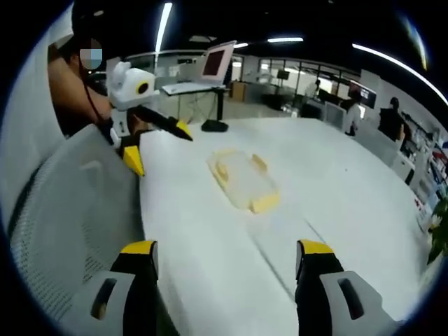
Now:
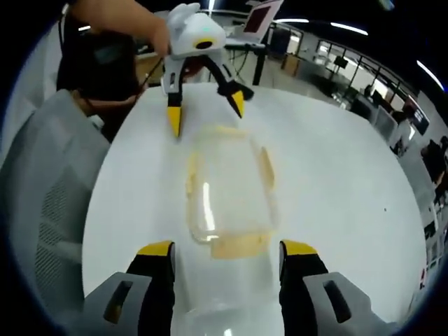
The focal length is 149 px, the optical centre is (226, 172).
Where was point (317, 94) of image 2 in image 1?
[269, 112]
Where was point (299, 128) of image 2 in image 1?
[266, 141]
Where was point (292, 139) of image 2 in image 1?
[265, 148]
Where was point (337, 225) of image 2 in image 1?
[313, 184]
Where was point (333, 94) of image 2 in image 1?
[282, 107]
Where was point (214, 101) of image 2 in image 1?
[204, 136]
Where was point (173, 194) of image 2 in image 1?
[214, 191]
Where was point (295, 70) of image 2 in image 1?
[242, 95]
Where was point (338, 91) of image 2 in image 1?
[286, 102]
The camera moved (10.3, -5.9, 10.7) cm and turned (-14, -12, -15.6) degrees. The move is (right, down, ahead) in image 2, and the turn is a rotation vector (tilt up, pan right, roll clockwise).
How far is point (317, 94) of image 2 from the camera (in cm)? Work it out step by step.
Match in image 1: (269, 112)
Lens distortion: too large to triangulate
Depth by eye ≈ 282.5 cm
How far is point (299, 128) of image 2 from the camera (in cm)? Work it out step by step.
Match in image 1: (266, 141)
Lens distortion: too large to triangulate
Depth by eye ≈ 31.2 cm
